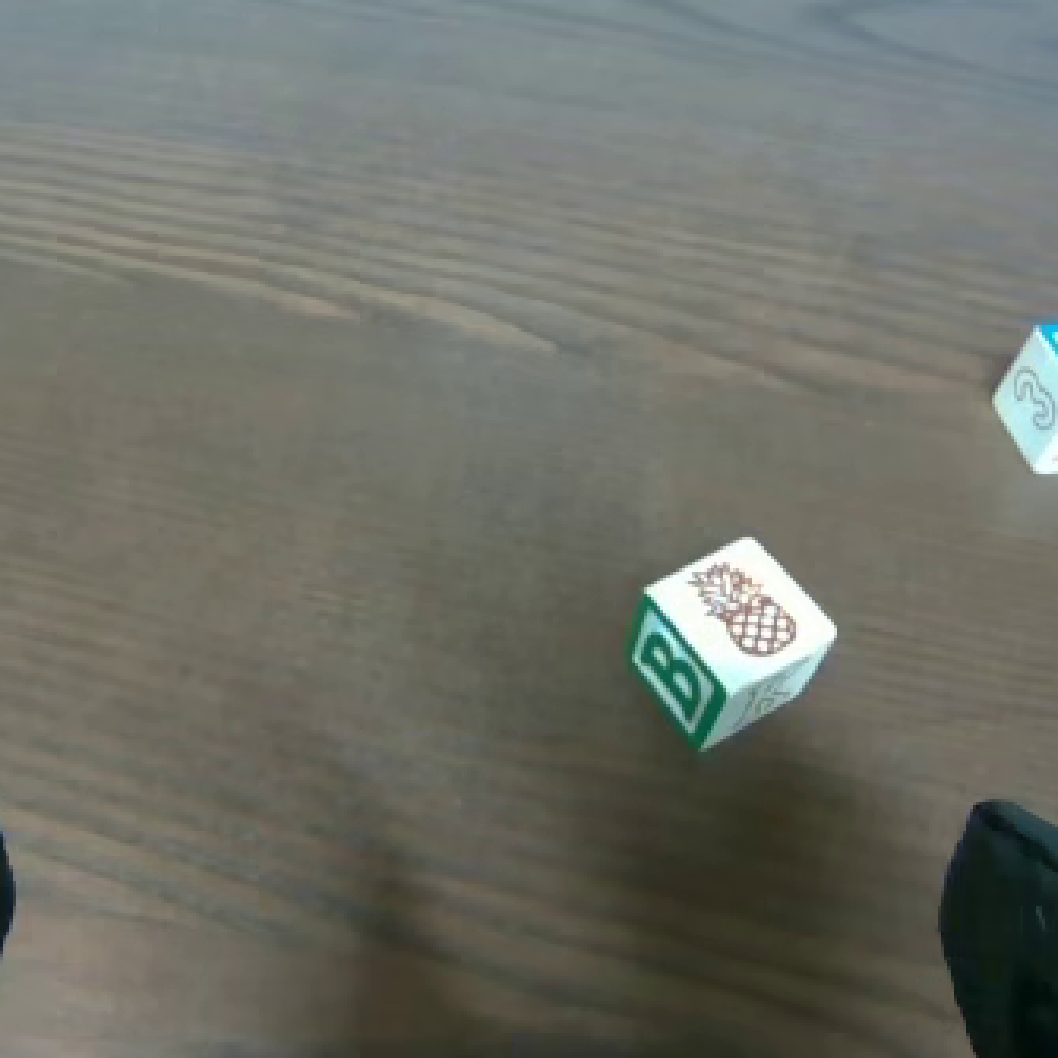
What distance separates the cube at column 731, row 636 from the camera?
Close to 21.3 cm.
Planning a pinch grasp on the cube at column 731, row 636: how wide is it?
It's about 3.9 cm across.
